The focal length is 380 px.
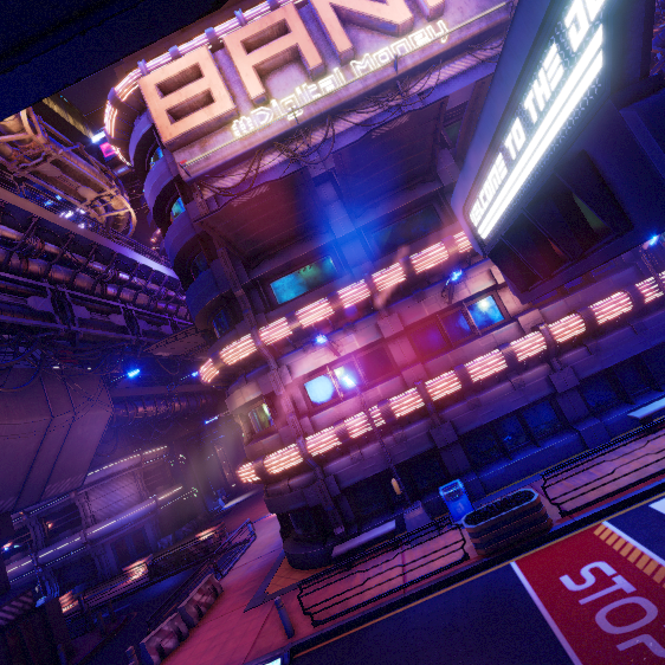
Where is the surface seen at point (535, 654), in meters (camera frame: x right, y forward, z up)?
(3.75, 6.90, -5.92)

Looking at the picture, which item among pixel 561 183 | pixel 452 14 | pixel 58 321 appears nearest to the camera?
pixel 561 183

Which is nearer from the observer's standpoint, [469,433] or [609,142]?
[609,142]

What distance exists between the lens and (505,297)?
15.2 metres

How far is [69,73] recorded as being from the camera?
1.58m

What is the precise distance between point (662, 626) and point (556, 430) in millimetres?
8871

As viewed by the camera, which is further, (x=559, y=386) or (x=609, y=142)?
(x=559, y=386)

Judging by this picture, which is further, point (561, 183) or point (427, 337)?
point (427, 337)

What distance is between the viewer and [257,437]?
17.1 metres

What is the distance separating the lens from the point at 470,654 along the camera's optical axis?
763cm

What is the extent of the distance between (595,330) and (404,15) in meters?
14.7

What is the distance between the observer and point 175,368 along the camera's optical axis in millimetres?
44685

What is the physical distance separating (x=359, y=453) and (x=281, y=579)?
6.16 meters

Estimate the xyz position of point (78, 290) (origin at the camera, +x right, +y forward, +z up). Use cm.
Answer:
(-1395, 2158, 235)

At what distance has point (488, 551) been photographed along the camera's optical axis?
401 inches

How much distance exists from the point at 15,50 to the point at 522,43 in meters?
2.74

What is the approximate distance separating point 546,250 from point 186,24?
314 centimetres

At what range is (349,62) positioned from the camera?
1570cm

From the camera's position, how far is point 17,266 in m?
18.1

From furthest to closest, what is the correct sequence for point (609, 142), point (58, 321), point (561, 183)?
point (58, 321) > point (561, 183) > point (609, 142)

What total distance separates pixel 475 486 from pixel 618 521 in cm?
517

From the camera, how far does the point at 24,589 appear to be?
18.8 m

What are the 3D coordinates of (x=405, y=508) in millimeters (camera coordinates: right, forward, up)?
(2643, 13592, -6286)
